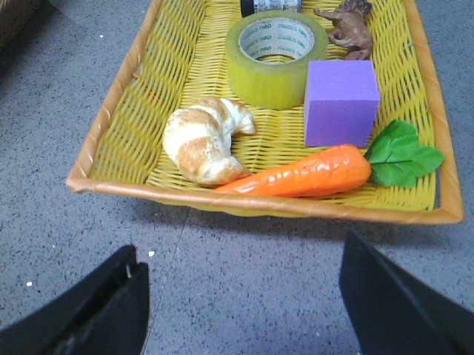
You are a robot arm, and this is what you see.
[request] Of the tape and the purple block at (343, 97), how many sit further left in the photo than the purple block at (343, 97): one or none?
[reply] One.
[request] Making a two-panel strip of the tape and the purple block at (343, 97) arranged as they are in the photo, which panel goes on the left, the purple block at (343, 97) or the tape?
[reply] The tape.
